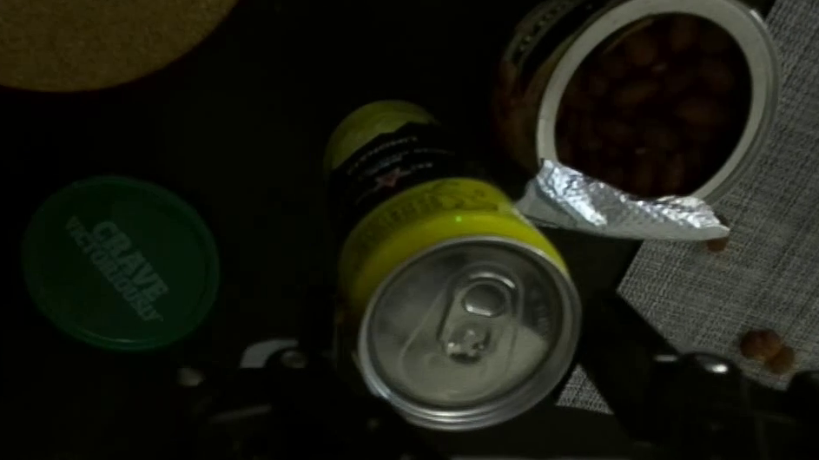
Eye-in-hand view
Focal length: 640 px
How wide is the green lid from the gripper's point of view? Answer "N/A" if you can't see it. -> around 3 inches
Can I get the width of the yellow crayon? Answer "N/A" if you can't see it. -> N/A
